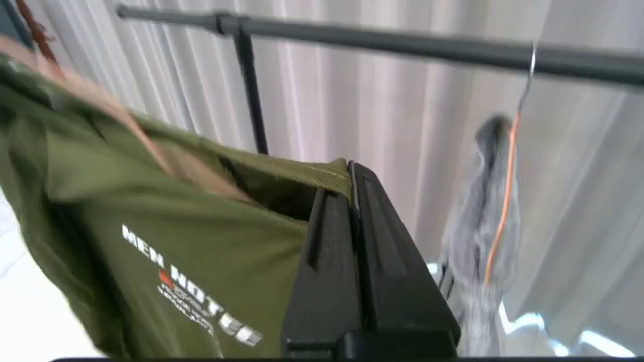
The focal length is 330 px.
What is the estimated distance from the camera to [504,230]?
0.337m

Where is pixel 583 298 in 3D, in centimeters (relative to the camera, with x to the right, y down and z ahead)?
(88.2, 40.0, 108.3)

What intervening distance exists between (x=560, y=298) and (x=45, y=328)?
6.459ft

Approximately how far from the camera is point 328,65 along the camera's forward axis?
116.7 cm

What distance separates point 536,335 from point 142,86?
2352 millimetres

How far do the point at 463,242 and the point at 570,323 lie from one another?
1.135m

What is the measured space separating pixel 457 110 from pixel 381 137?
30.2 centimetres

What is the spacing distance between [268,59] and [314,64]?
25.0cm

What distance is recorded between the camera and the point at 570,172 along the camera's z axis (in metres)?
0.910

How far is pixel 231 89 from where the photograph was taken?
5.087 feet

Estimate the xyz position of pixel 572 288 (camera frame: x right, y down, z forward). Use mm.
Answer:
(848, 367, 1087)

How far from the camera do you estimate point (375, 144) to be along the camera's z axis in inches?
50.01

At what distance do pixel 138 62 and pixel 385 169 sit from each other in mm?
1544

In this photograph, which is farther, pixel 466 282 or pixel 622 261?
pixel 622 261

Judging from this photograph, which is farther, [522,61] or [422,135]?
[422,135]

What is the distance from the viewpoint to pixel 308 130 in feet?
4.644

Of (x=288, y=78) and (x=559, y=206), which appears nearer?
(x=559, y=206)

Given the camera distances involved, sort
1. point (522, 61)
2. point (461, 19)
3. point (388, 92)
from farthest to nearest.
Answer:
point (388, 92), point (461, 19), point (522, 61)

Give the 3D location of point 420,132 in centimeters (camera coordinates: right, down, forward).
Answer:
(34.7, -16.7, 114.2)

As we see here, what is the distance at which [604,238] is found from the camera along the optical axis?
0.950m

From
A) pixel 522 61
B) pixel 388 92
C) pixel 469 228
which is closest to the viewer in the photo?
pixel 522 61

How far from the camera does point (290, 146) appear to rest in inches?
60.96

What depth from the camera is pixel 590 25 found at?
741 mm
